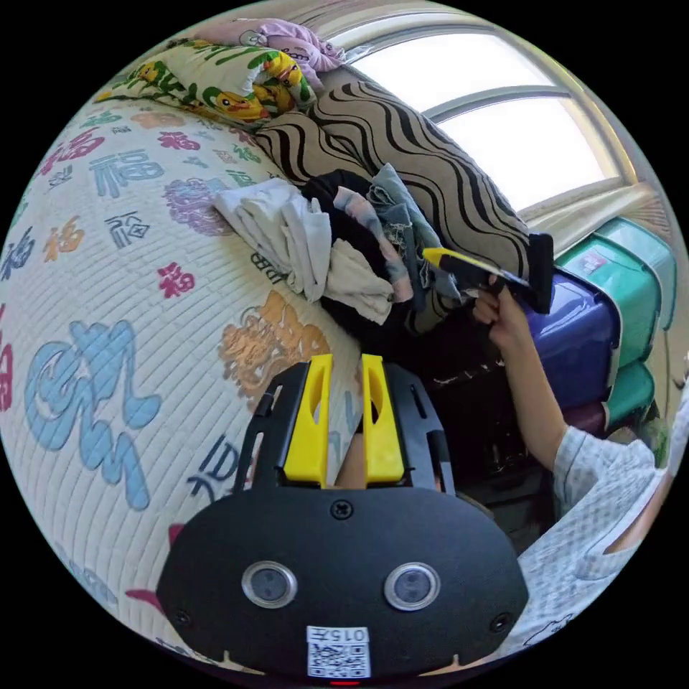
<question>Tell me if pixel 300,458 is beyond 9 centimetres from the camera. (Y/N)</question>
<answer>N</answer>
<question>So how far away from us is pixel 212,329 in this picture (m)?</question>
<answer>0.229</answer>
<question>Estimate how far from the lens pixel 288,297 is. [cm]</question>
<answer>37.2</answer>
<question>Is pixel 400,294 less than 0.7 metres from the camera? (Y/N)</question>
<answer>Y</answer>
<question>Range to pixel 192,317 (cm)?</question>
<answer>21.0</answer>
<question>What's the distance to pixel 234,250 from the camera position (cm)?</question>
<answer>29.8</answer>
